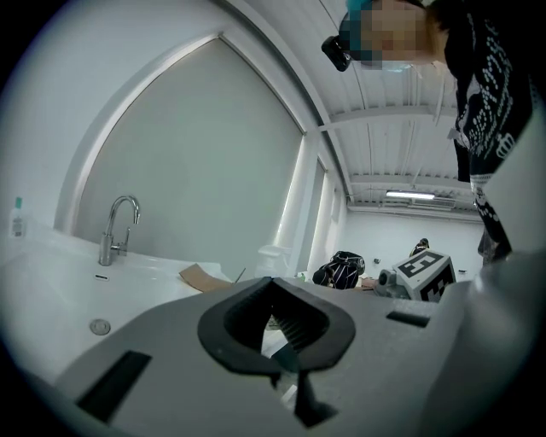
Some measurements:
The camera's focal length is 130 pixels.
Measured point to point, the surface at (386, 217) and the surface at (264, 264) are 15.5 ft apart.
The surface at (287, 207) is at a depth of 5.0 ft.
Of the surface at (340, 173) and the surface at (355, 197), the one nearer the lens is the surface at (340, 173).
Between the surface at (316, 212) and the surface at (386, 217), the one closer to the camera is the surface at (316, 212).
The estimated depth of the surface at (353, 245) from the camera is 12.0 ft.
